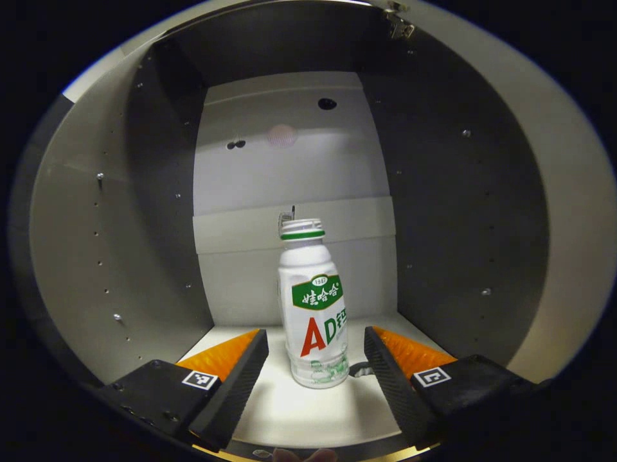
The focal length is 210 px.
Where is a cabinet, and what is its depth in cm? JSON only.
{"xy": [468, 212], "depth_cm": 15.0}
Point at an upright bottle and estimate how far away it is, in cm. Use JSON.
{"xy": [314, 314], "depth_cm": 15.0}
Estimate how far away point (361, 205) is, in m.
0.335
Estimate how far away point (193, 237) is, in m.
0.315
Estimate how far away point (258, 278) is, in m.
0.333
